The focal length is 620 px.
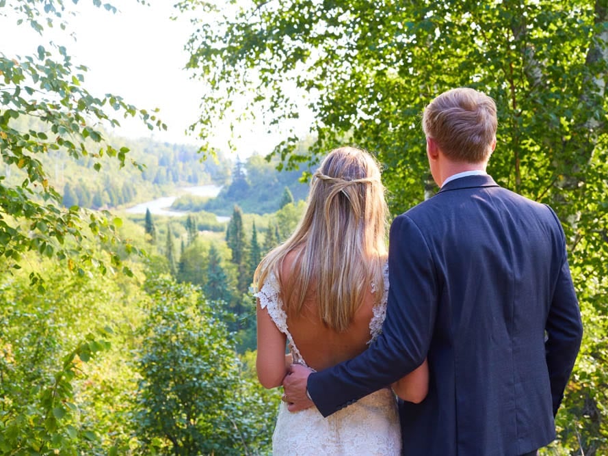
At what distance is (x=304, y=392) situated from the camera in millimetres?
1825

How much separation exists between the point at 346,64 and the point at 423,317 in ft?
17.7

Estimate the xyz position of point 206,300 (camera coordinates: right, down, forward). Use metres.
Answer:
(-1.03, 0.76, 6.52)

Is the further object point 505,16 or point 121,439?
point 121,439

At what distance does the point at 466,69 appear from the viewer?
485cm

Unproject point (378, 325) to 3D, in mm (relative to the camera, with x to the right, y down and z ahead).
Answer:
(218, 284, 1815)

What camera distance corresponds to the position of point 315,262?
1778mm

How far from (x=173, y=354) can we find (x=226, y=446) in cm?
103

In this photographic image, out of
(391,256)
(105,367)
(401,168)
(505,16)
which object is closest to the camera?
(391,256)

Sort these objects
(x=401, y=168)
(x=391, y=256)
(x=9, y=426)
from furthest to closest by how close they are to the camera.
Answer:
1. (x=401, y=168)
2. (x=9, y=426)
3. (x=391, y=256)

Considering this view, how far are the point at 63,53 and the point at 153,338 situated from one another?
12.2 ft

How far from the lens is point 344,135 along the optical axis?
20.7ft

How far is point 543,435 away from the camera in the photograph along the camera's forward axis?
171 centimetres

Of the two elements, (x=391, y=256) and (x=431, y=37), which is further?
(x=431, y=37)

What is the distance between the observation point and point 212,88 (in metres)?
8.06

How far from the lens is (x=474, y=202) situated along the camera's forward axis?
1654 millimetres

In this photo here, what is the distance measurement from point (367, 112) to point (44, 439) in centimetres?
393

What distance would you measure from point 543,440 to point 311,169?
6.13 m

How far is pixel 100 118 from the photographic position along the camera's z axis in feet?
11.0

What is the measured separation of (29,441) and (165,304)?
3.70 metres

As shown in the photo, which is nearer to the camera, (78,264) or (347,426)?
(347,426)

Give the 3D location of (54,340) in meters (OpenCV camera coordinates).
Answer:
(-2.70, 1.22, 6.71)

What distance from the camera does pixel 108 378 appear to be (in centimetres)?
1311
